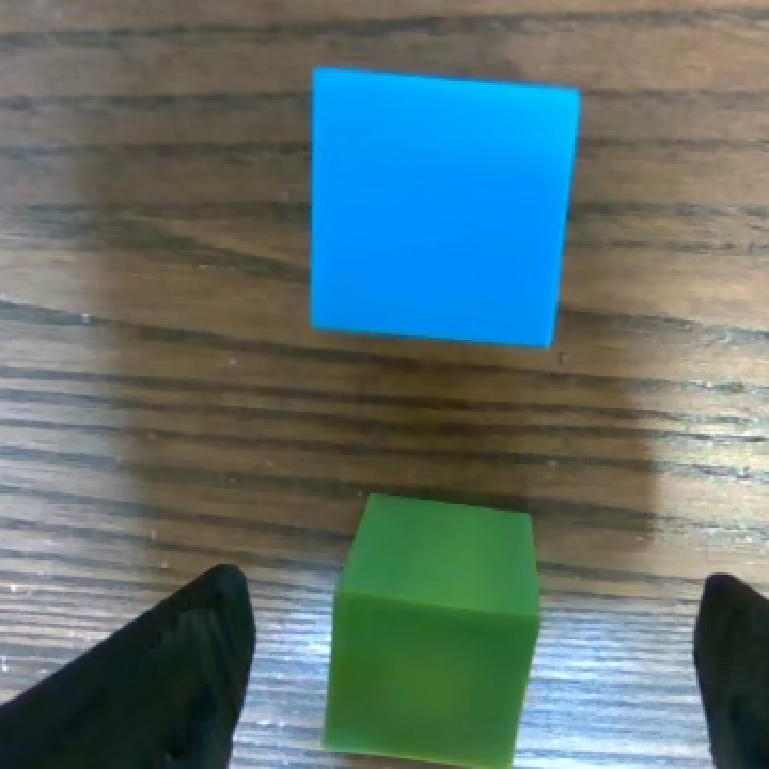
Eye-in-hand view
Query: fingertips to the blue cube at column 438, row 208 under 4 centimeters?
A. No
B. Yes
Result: A
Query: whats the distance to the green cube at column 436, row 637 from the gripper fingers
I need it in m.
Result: 0.012 meters.
